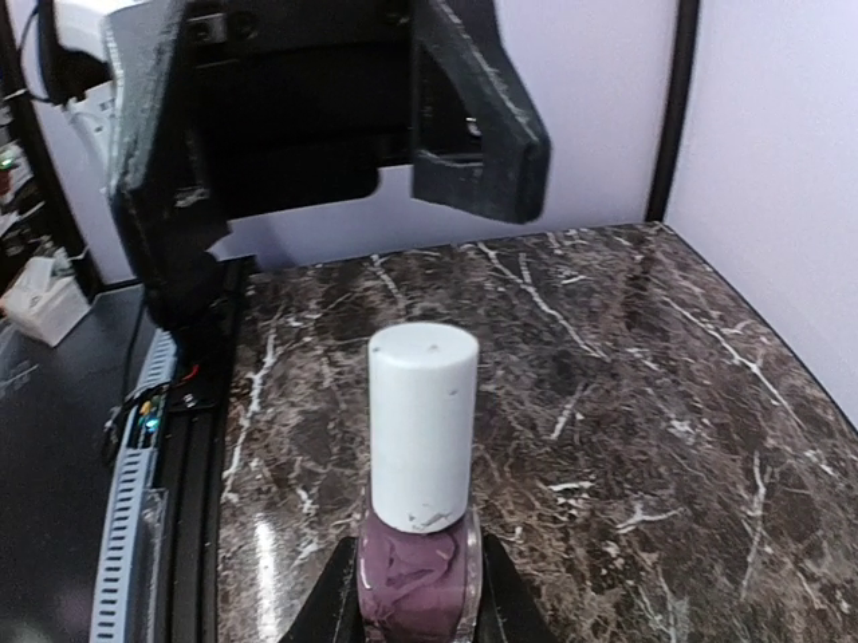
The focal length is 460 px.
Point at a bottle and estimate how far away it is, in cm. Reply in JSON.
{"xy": [418, 575], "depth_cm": 6.6}
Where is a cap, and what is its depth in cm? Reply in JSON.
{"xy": [421, 362], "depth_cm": 5.9}
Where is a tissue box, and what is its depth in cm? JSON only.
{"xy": [43, 314], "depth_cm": 52.2}
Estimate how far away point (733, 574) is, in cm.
28.9
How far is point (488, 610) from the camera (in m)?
0.064
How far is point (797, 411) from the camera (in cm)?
40.6
